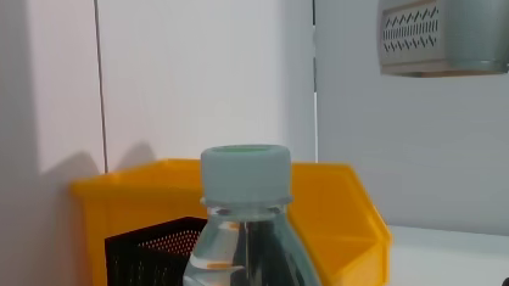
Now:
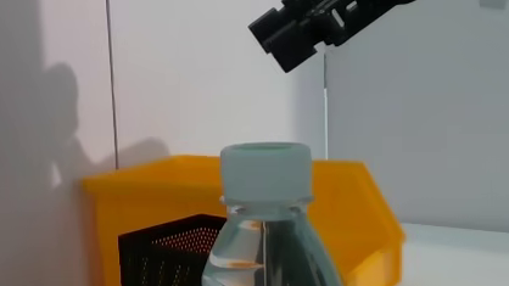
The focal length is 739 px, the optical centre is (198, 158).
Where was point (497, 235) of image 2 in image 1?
[484, 237]
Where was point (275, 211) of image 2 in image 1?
[255, 211]
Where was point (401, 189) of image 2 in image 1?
[389, 192]
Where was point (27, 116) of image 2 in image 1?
[14, 119]
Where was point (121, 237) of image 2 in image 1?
[107, 241]
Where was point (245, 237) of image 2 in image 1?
[225, 238]
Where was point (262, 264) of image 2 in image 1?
[243, 265]
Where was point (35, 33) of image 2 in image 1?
[23, 37]
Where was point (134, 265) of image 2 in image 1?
[120, 268]
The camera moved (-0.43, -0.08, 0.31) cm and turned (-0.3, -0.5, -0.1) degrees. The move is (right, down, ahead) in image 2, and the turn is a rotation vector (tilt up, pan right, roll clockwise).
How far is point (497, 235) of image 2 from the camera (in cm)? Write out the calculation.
Match in image 1: (484, 237)
Lens distortion: small
Without the rotation = (484, 237) rotated by (0.3, 0.5, 0.1) degrees = (491, 234)
Parallax in x = 491 - 497 = -6 px, too small to triangulate
Estimated depth: about 84.9 cm
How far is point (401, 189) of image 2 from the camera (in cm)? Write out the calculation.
Match in image 1: (389, 192)
Lens distortion: small
Without the rotation = (389, 192) rotated by (0.3, 0.5, 0.1) degrees = (396, 189)
Parallax in x = 396 - 401 = -5 px, too small to triangulate
Estimated depth: about 93.8 cm
